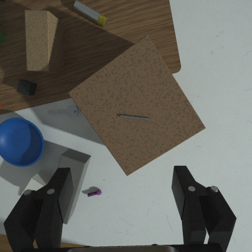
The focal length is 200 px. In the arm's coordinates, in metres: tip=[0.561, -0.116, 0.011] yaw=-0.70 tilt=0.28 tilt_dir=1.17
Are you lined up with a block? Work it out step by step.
Block: pixel (78, 175)
Going straight down, the gripper lands at: (129, 148)
Offset right in the picture ≈ -0.084 m
Offset up in the picture ≈ -0.059 m
Picture right, in the arm's axes = (cos(yaw), sin(yaw)) = (cos(-0.70), sin(-0.70)) = (0.765, -0.644)
Picture up, in the arm's axes = (-sin(yaw), cos(yaw)) = (0.644, 0.765)
Move = offset right × picture right + offset up × picture up = -0.084 × (0.765, -0.644) + (-0.059) × (0.644, 0.765) = (-0.102, 0.009) m
Goal = tip + move = (0.561, -0.116) + (-0.102, 0.009) = (0.459, -0.107) m
Distance to move = √((-0.102)² + 0.009²) = 0.102 m
Lined up (within 0.02 m)? 0.102 ≥ 0.02, so no
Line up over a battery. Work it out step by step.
Battery: pixel (90, 13)
Going straight down, the gripper lands at: (129, 148)
Offset right in the picture ≈ -0.057 m
Offset up in the picture ≈ 0.177 m
Picture right, in the arm's axes = (cos(yaw), sin(yaw)) = (cos(-0.70), sin(-0.70)) = (0.765, -0.644)
Picture up, in the arm's axes = (-sin(yaw), cos(yaw)) = (0.644, 0.765)
Move = offset right × picture right + offset up × picture up = -0.057 × (0.765, -0.644) + 0.177 × (0.644, 0.765) = (0.070, 0.172) m
Goal = tip + move = (0.561, -0.116) + (0.070, 0.172) = (0.631, 0.056) m
Distance to move = √(0.070² + 0.172²) = 0.186 m
Lined up already (within 0.02 m)? 0.186 ≥ 0.02, so no
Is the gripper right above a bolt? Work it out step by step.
Bolt: pixel (95, 193)
Going straight down, the gripper lands at: (129, 148)
Offset right in the picture ≈ -0.065 m
Offset up in the picture ≈ -0.106 m
Picture right, in the arm's axes = (cos(yaw), sin(yaw)) = (cos(-0.70), sin(-0.70)) = (0.765, -0.644)
Picture up, in the arm's axes = (-sin(yaw), cos(yaw)) = (0.644, 0.765)
Move = offset right × picture right + offset up × picture up = -0.065 × (0.765, -0.644) + (-0.106) × (0.644, 0.765) = (-0.118, -0.039) m
Goal = tip + move = (0.561, -0.116) + (-0.118, -0.039) = (0.443, -0.155) m
Distance to move = √((-0.118)² + (-0.039)²) = 0.124 m
Lined up (within 0.02 m)? 0.124 ≥ 0.02, so no
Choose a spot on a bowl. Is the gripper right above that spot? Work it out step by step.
Bowl: pixel (19, 142)
Going straight down, the gripper lands at: (129, 148)
Offset right in the picture ≈ -0.194 m
Offset up in the picture ≈ -0.015 m (measured parallel to the ground, though from here the point appears above the landing spot)
Picture right, in the arm's axes = (cos(yaw), sin(yaw)) = (cos(-0.70), sin(-0.70)) = (0.765, -0.644)
Picture up, in the arm's axes = (-sin(yaw), cos(yaw)) = (0.644, 0.765)
Move = offset right × picture right + offset up × picture up = -0.194 × (0.765, -0.644) + (-0.015) × (0.644, 0.765) = (-0.158, 0.113) m
Goal = tip + move = (0.561, -0.116) + (-0.158, 0.113) = (0.403, -0.003) m
Distance to move = √((-0.158)² + 0.113²) = 0.194 m
Lined up (within 0.02 m)? 0.194 ≥ 0.02, so no
